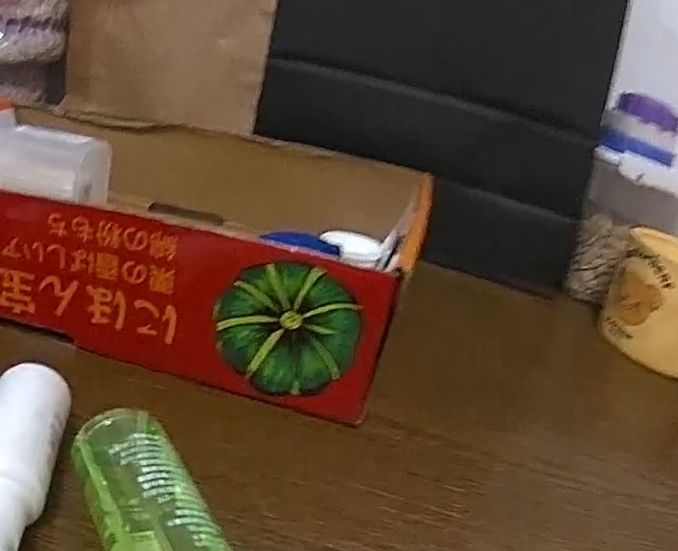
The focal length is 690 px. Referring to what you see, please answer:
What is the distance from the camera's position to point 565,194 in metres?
0.498

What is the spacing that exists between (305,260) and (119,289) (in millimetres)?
82

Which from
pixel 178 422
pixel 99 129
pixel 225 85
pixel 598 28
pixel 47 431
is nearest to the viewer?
pixel 47 431

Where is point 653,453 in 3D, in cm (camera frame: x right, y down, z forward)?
(16.8, 8.5, 32.8)

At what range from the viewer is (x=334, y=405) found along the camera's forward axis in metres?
0.283

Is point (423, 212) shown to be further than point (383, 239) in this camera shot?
No

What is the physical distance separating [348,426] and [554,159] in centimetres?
30.1

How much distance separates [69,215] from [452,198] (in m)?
0.319

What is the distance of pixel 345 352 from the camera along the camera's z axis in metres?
0.274

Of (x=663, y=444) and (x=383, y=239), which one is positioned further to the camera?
(x=383, y=239)

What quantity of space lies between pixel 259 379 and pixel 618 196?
1.140 feet

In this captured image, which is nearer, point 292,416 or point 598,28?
point 292,416

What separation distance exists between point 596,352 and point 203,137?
0.311 metres

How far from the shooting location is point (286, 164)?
485mm

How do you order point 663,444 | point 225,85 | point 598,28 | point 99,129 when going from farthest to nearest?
point 225,85, point 99,129, point 598,28, point 663,444

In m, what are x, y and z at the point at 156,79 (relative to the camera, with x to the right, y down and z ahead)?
(-0.154, -0.177, 0.576)

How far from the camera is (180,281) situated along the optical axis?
275 millimetres

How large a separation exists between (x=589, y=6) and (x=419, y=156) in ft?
0.583

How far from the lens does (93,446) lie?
0.191 meters

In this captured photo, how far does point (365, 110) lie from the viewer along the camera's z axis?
0.515 m

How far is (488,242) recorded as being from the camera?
1.711ft

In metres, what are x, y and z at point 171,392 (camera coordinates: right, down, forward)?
(-0.071, 0.049, 0.282)

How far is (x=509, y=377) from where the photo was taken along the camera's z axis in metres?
0.370
